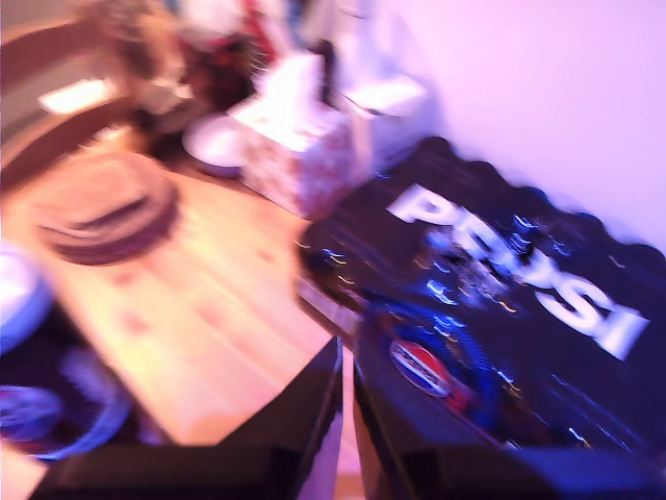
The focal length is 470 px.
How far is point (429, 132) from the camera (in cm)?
64.8
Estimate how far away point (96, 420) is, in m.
0.270
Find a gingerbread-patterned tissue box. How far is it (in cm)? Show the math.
Pixel: (302, 166)
Opposite edges: (243, 153), (353, 164)
Apparent span = √((353 - 243)² + (164 - 153)²) = 111 px
Real span ≈ 15.3 cm
Distance from the camera = focal length · real span / apparent span = 470 · 15.3 / 111 = 64.8 cm
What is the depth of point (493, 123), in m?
0.570
